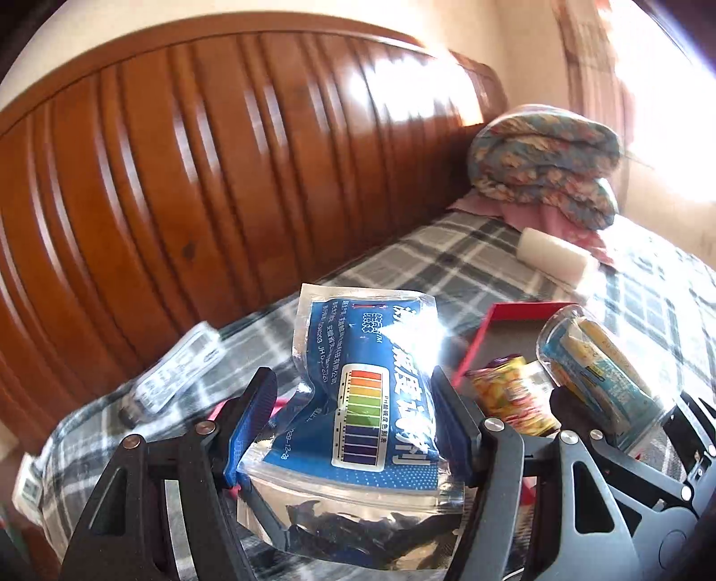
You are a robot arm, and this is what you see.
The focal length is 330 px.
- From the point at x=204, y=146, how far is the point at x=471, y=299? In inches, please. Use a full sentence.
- The segment joining the point at x=204, y=146 and the point at x=471, y=299 has a length of 18.8 in.
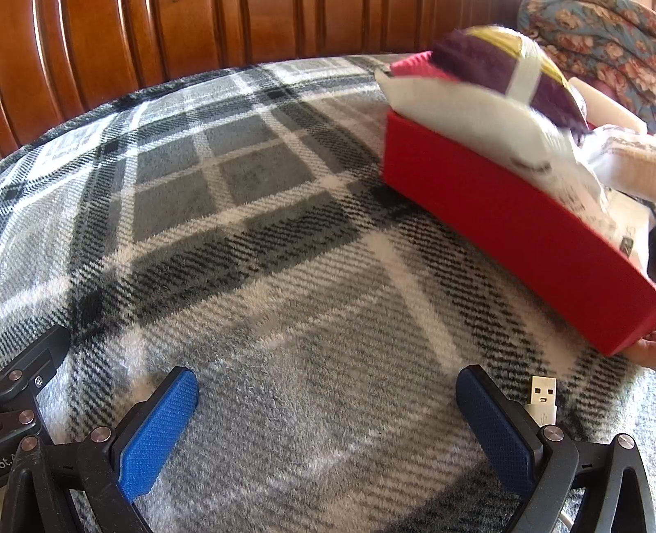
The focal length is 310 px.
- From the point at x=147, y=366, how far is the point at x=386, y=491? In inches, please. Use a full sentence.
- The segment joining the point at x=147, y=366 and the point at x=386, y=491 has a length of 4.0 in.
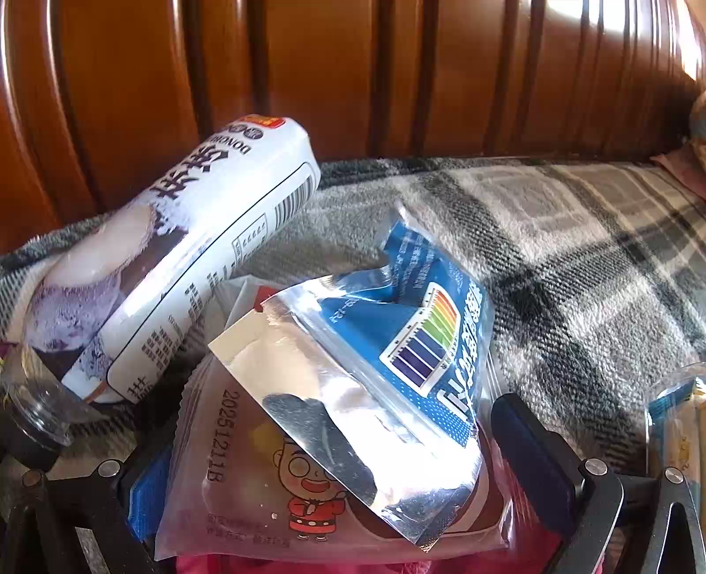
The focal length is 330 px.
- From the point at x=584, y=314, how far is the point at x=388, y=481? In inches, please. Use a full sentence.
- The segment joining the point at x=584, y=314 and the point at x=388, y=481 has a length of 5.7 in.
